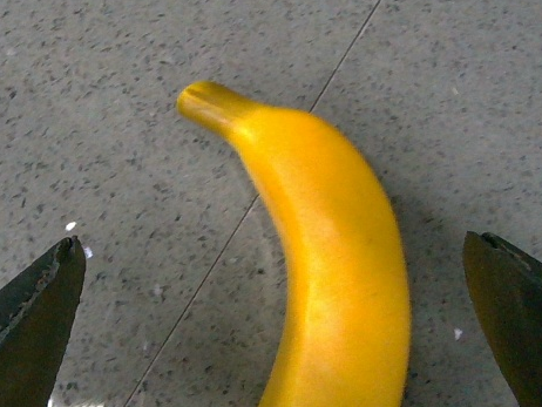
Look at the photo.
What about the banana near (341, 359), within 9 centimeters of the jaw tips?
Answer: Yes
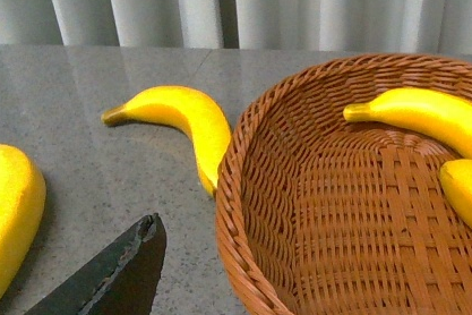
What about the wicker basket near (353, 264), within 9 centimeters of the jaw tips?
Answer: No
